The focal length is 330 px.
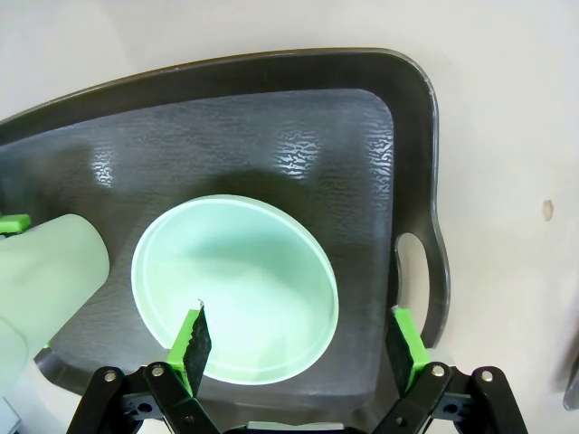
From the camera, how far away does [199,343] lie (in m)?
0.125

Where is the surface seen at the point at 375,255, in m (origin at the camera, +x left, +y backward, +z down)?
(-0.054, -0.203, 0.020)

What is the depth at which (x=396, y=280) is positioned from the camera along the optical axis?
20.3 cm

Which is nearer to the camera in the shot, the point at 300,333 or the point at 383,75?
the point at 383,75

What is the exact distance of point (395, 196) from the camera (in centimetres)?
18.7

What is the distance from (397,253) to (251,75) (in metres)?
0.136

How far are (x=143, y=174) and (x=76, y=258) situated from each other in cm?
7.7

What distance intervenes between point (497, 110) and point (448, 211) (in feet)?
0.235

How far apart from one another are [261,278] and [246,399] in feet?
0.508

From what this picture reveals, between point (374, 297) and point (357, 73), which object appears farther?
point (374, 297)

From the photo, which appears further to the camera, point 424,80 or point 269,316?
point 269,316

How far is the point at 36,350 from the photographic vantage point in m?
0.148

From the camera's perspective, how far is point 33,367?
32.7cm

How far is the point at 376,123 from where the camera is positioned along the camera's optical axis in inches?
6.96

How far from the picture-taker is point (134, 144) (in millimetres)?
199

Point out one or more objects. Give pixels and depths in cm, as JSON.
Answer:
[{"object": "mint green bowl", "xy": [236, 281], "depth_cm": 17.4}]

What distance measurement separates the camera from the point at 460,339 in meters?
0.220

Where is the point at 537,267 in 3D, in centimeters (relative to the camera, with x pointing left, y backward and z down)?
(-18.3, -19.3, 3.2)
